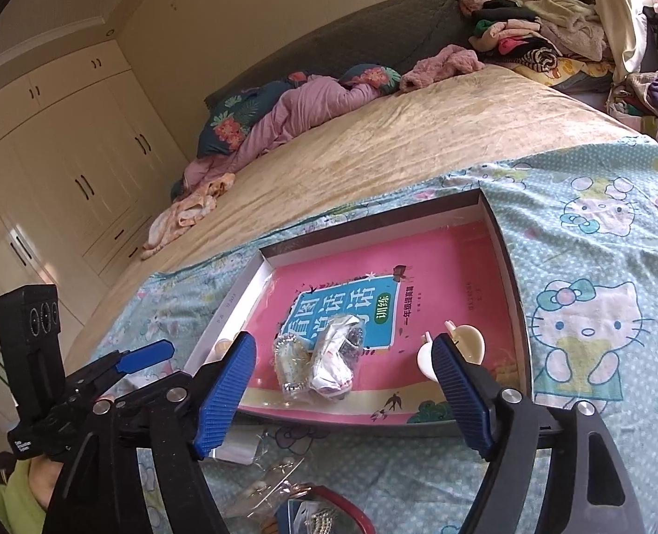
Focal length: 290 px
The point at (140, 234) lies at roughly 82.9 inches from the camera.
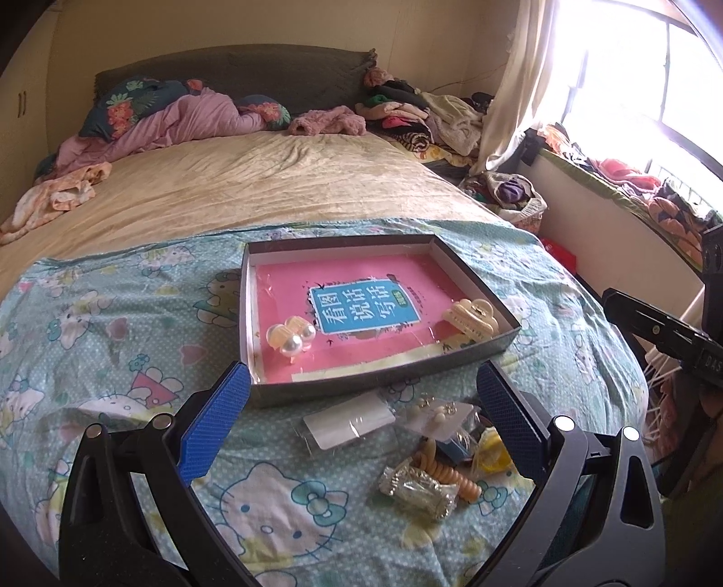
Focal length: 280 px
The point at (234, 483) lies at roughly 6.5 inches from the camera.
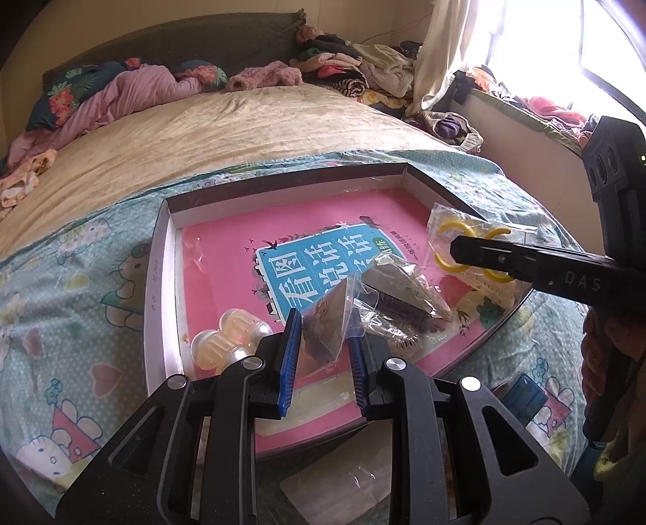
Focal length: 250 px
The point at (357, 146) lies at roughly 17.6 inches from the camera.
